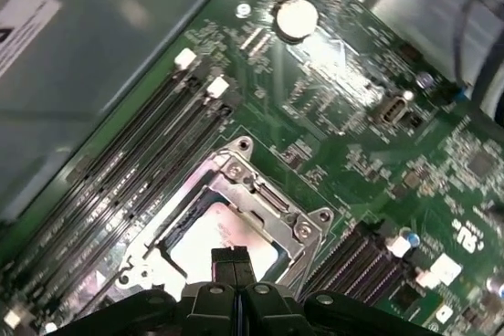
**If one arm comes in from the left edge of the photo and another from the right, which arm is nearer to the chip at column 482, row 162, left or right?**
right

**Would the right arm have the shorter reach to the green motherboard at column 417, row 167, if arms stood at the photo's left and right edges?**
yes

